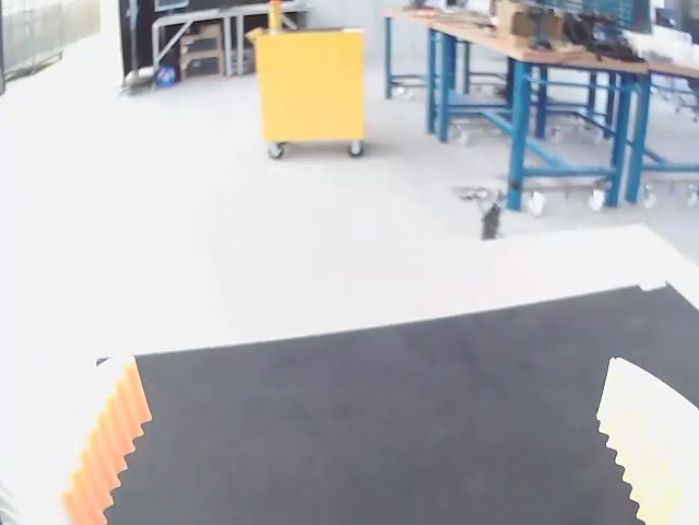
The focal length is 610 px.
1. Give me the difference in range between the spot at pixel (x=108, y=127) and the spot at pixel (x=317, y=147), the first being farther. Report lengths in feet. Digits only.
2.6
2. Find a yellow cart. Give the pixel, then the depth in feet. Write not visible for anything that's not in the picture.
(x=311, y=86), 12.6 ft
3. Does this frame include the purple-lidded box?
No
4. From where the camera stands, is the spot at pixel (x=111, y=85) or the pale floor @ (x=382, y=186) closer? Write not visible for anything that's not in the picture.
pale floor @ (x=382, y=186)
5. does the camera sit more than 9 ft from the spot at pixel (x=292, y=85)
Yes
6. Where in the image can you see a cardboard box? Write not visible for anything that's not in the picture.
(x=523, y=23)
